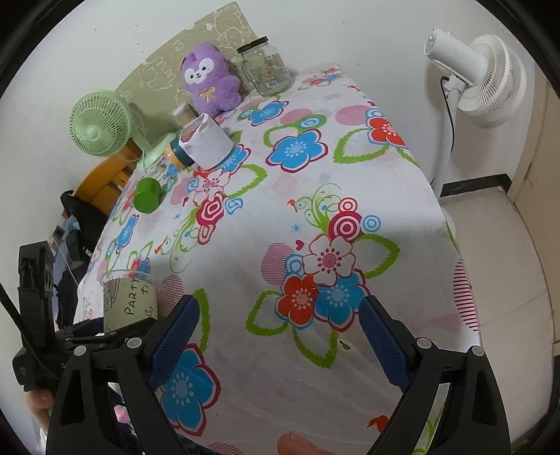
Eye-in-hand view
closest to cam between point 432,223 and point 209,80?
point 432,223
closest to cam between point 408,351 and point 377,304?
point 408,351
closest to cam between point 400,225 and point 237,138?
point 400,225
